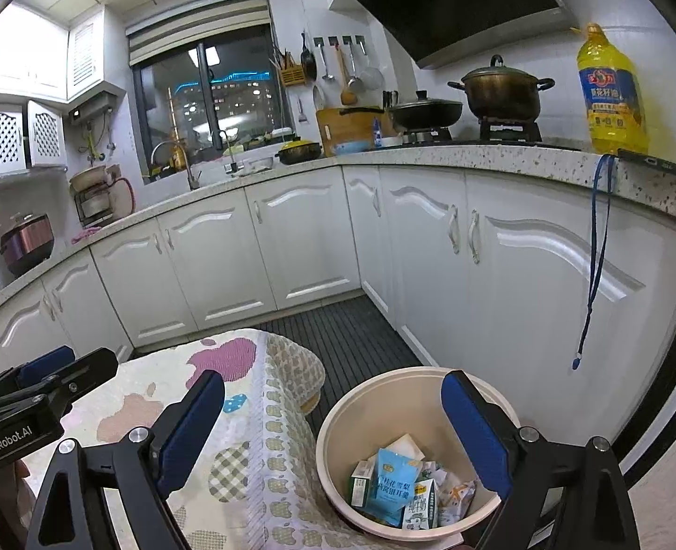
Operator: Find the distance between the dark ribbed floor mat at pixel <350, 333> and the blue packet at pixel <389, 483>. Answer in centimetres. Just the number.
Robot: 92.6
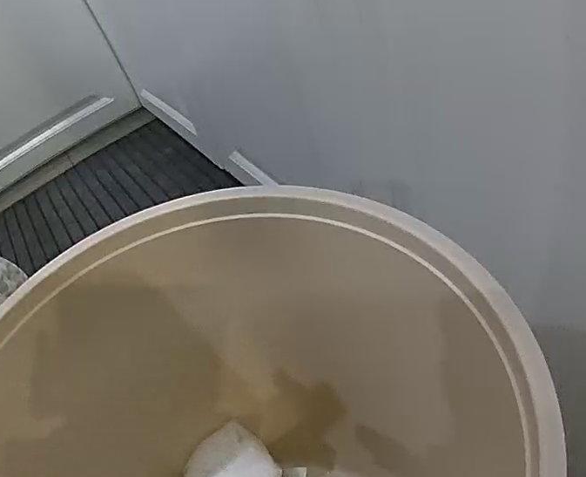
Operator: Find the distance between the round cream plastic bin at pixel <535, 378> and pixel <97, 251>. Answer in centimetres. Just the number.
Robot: 20.9
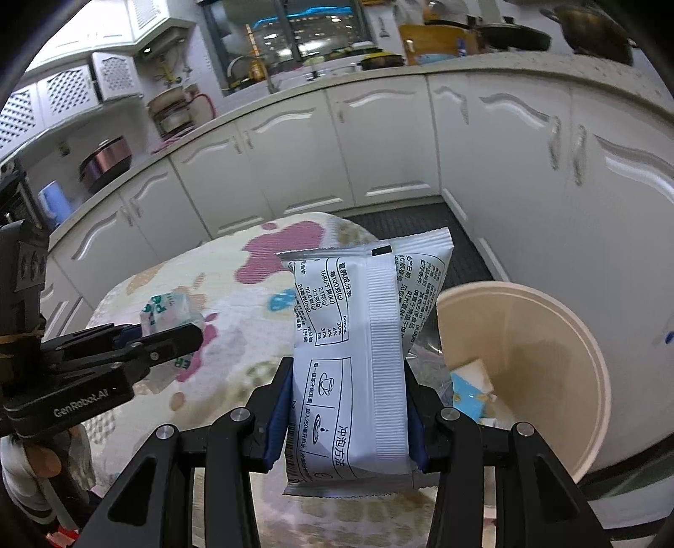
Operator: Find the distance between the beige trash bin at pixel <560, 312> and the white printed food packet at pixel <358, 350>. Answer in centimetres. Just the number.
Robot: 30.1
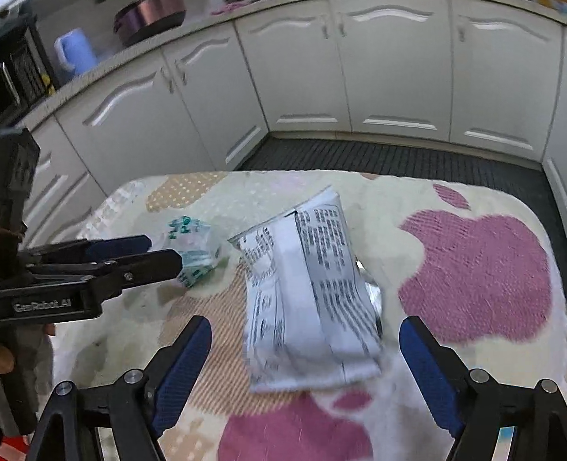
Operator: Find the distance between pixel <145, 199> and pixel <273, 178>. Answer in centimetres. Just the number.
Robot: 18.7
